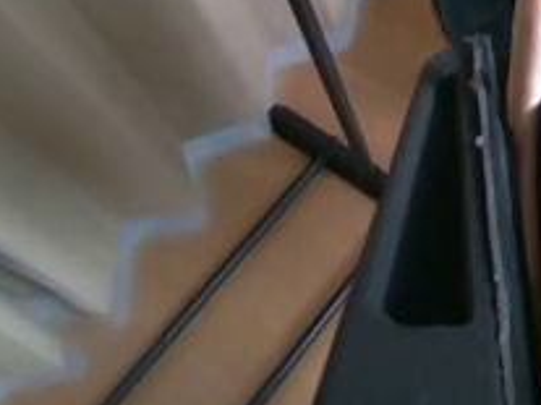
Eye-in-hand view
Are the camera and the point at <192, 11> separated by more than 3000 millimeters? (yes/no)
no
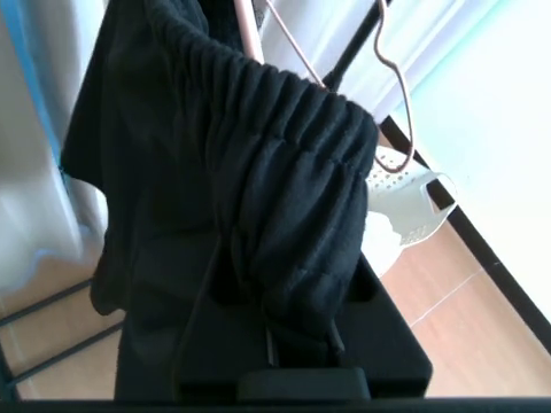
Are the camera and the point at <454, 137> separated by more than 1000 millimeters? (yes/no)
yes
